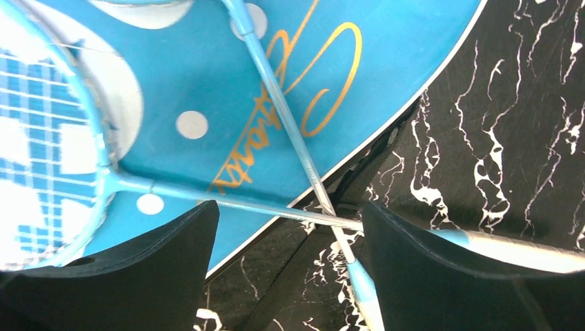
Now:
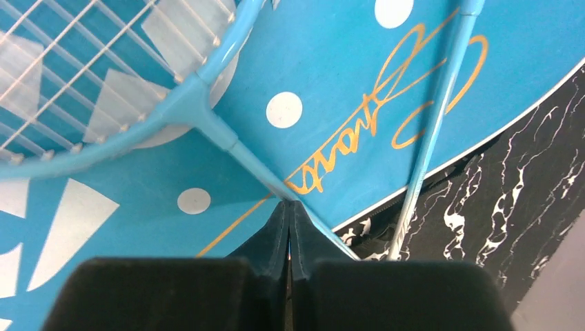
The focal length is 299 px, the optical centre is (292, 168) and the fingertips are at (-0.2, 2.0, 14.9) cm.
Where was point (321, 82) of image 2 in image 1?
[213, 97]
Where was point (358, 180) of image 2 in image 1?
[282, 167]
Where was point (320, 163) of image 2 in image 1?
[240, 160]
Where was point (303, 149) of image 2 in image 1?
[220, 152]
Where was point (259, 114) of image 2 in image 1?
[173, 132]
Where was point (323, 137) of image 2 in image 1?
[233, 139]
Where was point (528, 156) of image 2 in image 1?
[492, 116]
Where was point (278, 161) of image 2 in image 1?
[203, 165]
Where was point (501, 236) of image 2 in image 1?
[502, 204]
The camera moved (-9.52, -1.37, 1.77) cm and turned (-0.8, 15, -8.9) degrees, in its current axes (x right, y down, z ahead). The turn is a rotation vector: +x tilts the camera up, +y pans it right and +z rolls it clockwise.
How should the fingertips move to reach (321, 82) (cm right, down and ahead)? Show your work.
Same point in image 1: (213, 97)
Lens distortion: small
With the camera's turn undone = (213, 97) rotated by (0.8, -15, 8.9) degrees = (135, 65)
Shift in x = 135 - 321 = -186 px
Pixels from centre = 135 - 292 = -157 px
Depth = (focal length * move right - pixels from centre * move ahead) / shift = (299 * (-9.52) - (-157) * 1.77) / (-186) = (-2846.48 - (-277.89)) / (-186) = -2568.59 / (-186) = 13.8 cm
Right of the camera = (x - centre x) * depth / focal length = (321 - 292) * 13.8 / 299 = 1.3 cm
Down from the camera = (y - centre y) * depth / focal length = (82 - 168) * 13.8 / 299 = -4.0 cm
From the fingertips = (right, down, depth) - fingertips = (1.3, -4.0, 13.8) - (-0.2, 2.0, 14.9) = (1.5, -6.0, -1.1) cm
If I closed now, would that point be between the fingertips? no
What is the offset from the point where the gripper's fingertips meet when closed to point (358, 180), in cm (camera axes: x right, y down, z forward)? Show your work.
Same point in image 1: (282, 167)
Lens distortion: small
With the camera's turn undone = (282, 167) rotated by (0.8, -15, 8.9) degrees = (202, 155)
Shift in x = 202 - 358 = -156 px
Pixels from centre = 202 - 292 = -90 px
Depth = (focal length * move right - pixels from centre * move ahead) / shift = (299 * (-9.52) - (-90) * 1.77) / (-156) = (-2846.48 - (-159.3)) / (-156) = -2687.18 / (-156) = 17.2 cm
Right of the camera = (x - centre x) * depth / focal length = (358 - 292) * 17.2 / 299 = 3.8 cm
Down from the camera = (y - centre y) * depth / focal length = (180 - 168) * 17.2 / 299 = 0.7 cm
From the fingertips = (right, down, depth) - fingertips = (3.8, 0.7, 17.2) - (-0.2, 2.0, 14.9) = (4.0, -1.3, 2.3) cm
If I closed now, would that point be between the fingertips? no
